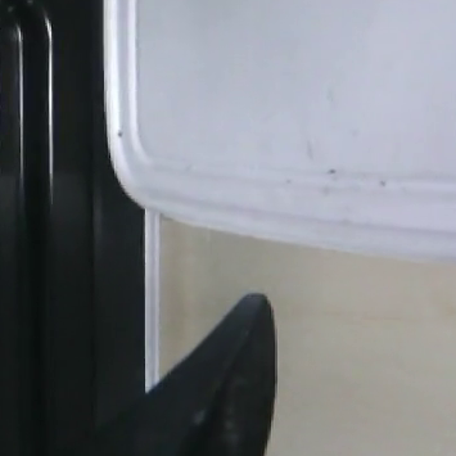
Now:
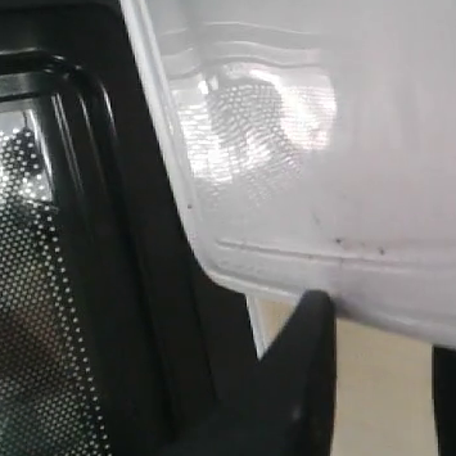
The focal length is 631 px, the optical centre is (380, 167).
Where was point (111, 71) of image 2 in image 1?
[59, 13]
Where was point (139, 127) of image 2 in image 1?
[74, 76]
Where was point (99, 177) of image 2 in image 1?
[20, 117]
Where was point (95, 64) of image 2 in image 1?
[45, 3]
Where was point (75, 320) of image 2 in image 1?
out of view
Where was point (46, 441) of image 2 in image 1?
out of view
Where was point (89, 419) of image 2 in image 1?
out of view
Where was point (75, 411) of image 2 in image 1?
out of view
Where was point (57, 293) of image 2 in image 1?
out of view
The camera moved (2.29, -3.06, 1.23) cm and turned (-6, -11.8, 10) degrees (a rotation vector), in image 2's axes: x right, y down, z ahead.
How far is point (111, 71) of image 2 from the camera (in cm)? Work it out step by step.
Match in image 1: (59, 13)
Lens distortion: small
Corrected for the turn = (59, 13) rotated by (6, 11.8, -10) degrees = (177, 2)
Shift in y = 2 − 71 = -69 px
Pixels from centre = 2 − 167 = -165 px
Depth = (focal length × move down − pixels from centre × move ahead) ÷ shift = (631 × (-3.06) − (-165) × 1.23) ÷ (-69) = (-1930.86 − (-202.95)) ÷ (-69) = -1727.91 ÷ (-69) = 25.0 cm
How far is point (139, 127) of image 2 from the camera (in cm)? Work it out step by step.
Match in image 1: (74, 76)
Lens distortion: small
Corrected for the turn = (74, 76) rotated by (6, 11.8, -10) degrees = (202, 58)
Shift in y = 58 − 127 = -69 px
Pixels from centre = 58 − 167 = -109 px
Depth = (focal length × move down − pixels from centre × move ahead) ÷ shift = (631 × (-3.06) − (-109) × 1.23) ÷ (-69) = (-1930.86 − (-134.07)) ÷ (-69) = -1796.79 ÷ (-69) = 26.0 cm
